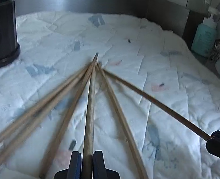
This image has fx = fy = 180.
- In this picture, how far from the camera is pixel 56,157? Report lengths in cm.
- About 14.9 cm from the camera.
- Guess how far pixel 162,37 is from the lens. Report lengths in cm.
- Estimated at 46.9 cm.
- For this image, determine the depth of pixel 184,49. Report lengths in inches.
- It's 17.4 in away.
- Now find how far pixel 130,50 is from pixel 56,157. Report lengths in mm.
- Looks like 286 mm.
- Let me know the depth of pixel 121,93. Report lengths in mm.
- Approximately 243 mm.
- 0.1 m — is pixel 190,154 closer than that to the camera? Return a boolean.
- False
